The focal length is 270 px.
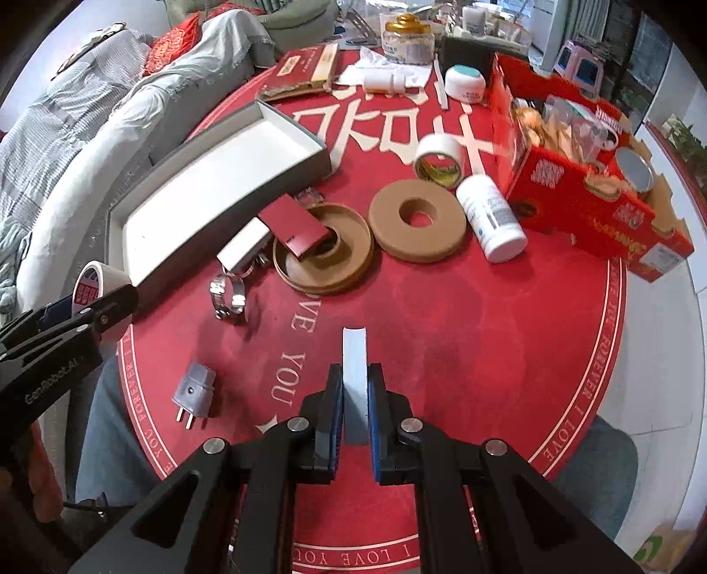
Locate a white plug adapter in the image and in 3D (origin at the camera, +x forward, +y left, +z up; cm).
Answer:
(195, 391), at (18.0, 12.7, -7.1)

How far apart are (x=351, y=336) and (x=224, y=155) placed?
337 mm

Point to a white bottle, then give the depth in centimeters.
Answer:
(491, 217), 18.6 centimeters

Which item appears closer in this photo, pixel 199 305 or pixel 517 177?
pixel 517 177

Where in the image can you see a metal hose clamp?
(228, 296)

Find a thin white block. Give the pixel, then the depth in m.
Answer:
[355, 353], 0.107 m

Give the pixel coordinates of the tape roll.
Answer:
[95, 278]

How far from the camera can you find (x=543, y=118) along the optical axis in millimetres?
251

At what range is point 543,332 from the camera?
0.608 ft

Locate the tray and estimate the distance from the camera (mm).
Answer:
(221, 177), 283 mm

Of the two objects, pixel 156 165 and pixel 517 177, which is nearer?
pixel 517 177

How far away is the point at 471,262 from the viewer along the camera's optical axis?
213 mm

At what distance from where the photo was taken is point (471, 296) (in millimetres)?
203

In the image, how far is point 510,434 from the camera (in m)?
0.162

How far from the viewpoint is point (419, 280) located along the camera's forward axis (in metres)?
0.211

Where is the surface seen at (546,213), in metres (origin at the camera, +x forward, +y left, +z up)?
(0.192, -0.170, 0.079)

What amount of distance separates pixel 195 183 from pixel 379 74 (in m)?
0.305

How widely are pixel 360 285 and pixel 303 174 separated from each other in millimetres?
128

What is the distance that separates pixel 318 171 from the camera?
0.822 feet

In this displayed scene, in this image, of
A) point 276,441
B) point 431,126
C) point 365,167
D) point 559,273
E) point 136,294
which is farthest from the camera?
point 431,126

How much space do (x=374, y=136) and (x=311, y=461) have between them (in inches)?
12.92

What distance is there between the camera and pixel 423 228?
0.690ft

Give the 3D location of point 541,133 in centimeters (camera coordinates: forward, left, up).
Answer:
(21.7, -21.6, 19.7)
